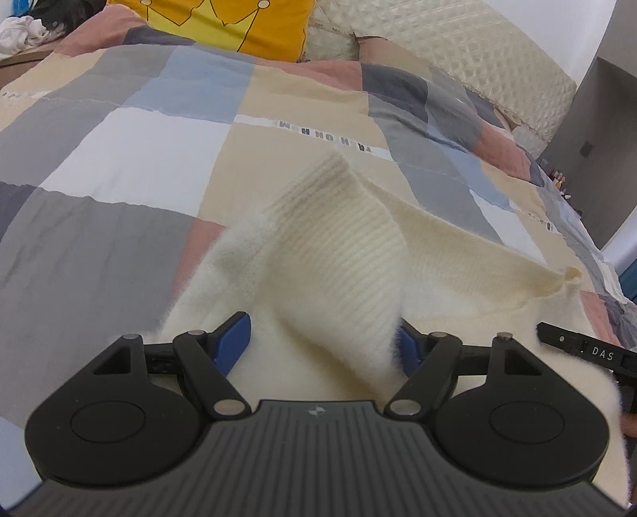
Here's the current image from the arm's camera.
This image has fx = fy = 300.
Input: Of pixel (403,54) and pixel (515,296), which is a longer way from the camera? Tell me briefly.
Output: pixel (403,54)
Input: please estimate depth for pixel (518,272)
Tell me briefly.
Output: Roughly 22.5 cm from the viewpoint.
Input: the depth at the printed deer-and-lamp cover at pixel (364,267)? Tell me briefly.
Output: I can't tell, because I don't see any printed deer-and-lamp cover.
